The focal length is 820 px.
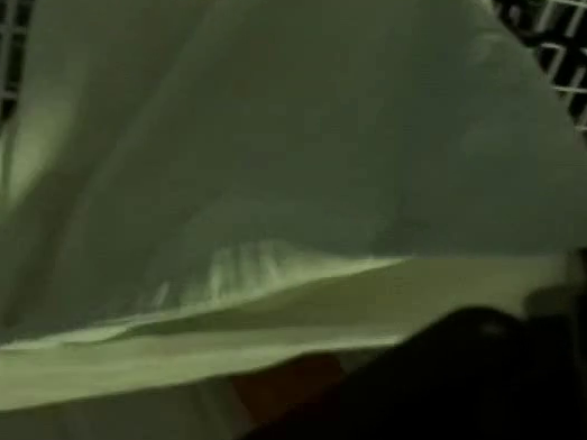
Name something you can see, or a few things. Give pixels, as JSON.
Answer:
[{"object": "cloth", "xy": [313, 101]}]

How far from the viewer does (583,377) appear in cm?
9.9

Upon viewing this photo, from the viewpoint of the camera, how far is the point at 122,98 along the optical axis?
31.6cm

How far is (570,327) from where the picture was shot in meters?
0.124

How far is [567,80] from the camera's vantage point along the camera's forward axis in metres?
0.503

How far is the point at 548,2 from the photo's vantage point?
0.446 metres
